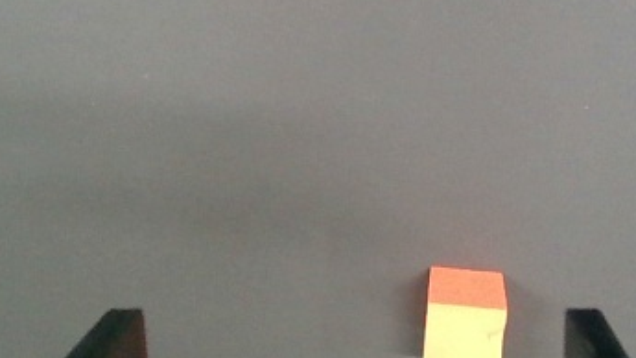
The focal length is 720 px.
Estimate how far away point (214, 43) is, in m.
0.574
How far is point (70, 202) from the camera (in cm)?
61.3
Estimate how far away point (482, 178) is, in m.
0.577
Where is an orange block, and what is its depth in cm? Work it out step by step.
Pixel: (467, 299)
Opposite edges: (427, 320), (504, 328)
Apparent size = sqrt((504 - 427)^2 + (328 - 320)^2) = 77 px
True size ≈ 5.9 cm
Distance = focal length * true size / apparent size = 720 * 5.9 / 77 = 55.2 cm
